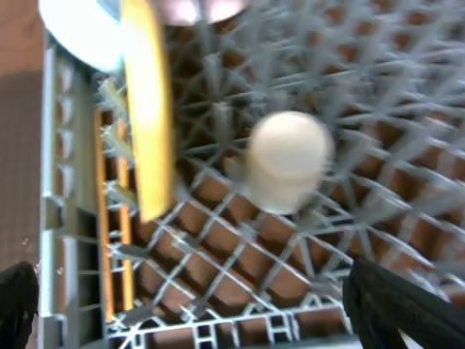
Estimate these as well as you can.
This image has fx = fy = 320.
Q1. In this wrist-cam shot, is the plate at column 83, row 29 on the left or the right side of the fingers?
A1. My answer: left.

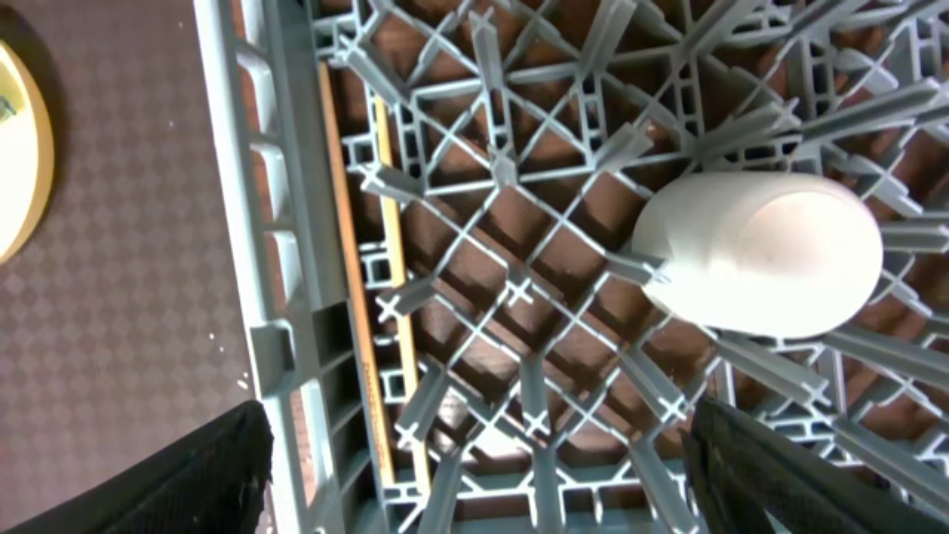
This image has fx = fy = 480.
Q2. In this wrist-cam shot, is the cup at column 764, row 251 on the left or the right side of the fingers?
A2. My answer: right.

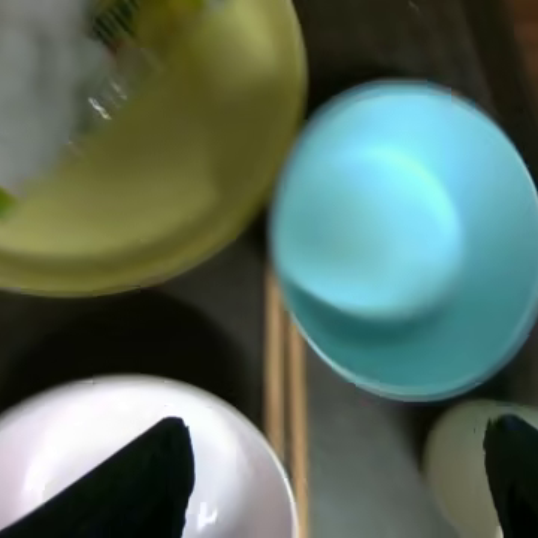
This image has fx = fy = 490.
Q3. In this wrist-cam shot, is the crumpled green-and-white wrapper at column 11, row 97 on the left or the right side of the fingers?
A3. My answer: left.

